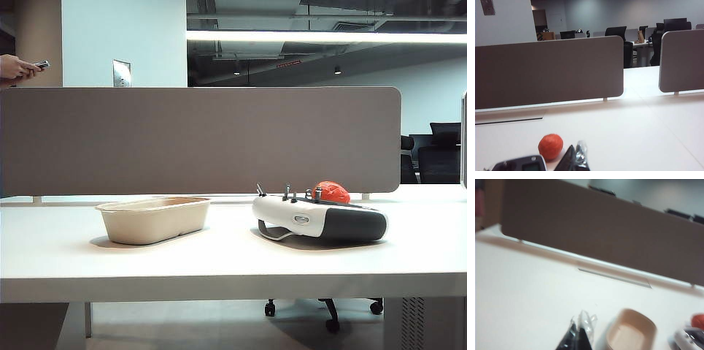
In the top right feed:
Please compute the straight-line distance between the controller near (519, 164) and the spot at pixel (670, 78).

31.6 inches

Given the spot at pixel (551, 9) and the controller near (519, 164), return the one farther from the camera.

the spot at pixel (551, 9)

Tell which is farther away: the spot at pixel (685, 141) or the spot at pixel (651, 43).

the spot at pixel (651, 43)

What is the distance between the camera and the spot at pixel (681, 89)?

36.0 inches

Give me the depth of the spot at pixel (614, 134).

24.4 inches

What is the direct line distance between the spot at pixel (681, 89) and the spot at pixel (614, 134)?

21.1 inches

